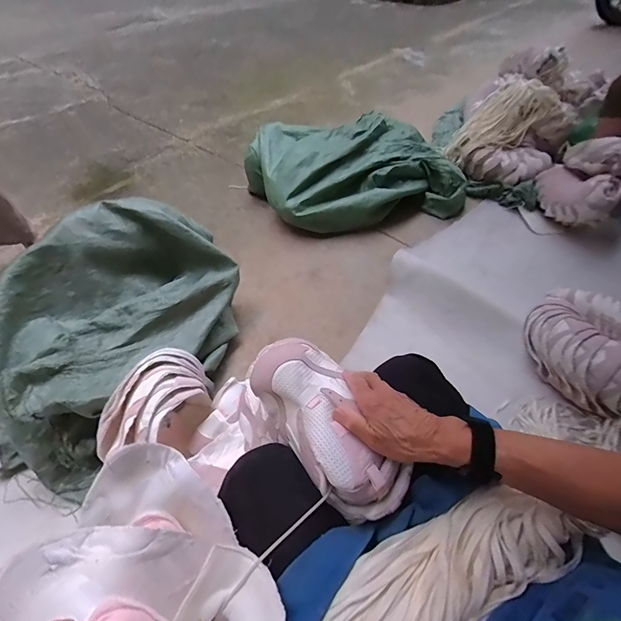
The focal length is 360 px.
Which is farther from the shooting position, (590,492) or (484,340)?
(484,340)

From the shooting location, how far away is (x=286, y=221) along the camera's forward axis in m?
1.401

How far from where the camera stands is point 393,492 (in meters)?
0.423

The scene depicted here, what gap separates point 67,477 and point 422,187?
150.9 cm

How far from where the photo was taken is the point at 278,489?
410 mm

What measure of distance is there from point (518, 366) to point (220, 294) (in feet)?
2.841

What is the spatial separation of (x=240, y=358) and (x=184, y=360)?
12.02 inches

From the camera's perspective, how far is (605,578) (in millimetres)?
284

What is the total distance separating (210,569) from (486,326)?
1.009 meters

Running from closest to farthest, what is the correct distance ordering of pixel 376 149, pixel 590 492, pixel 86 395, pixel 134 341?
pixel 590 492 → pixel 86 395 → pixel 134 341 → pixel 376 149

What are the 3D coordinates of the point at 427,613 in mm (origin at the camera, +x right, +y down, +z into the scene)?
(112, 288, 346)

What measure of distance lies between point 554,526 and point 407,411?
174 millimetres

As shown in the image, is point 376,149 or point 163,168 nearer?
point 376,149

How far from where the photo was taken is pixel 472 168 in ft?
5.702

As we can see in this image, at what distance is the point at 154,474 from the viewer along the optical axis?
414 millimetres

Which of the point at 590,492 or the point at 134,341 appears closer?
the point at 590,492

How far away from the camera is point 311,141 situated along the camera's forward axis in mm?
1462

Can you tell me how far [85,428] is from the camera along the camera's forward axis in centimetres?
82.9

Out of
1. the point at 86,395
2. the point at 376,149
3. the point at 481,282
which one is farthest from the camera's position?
the point at 376,149

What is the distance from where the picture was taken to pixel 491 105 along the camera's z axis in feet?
5.571

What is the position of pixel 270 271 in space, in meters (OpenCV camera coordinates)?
(-0.142, -0.139, 1.290)

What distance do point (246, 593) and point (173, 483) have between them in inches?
5.27

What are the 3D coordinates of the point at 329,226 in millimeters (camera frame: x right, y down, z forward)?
(72, -313, 1351)
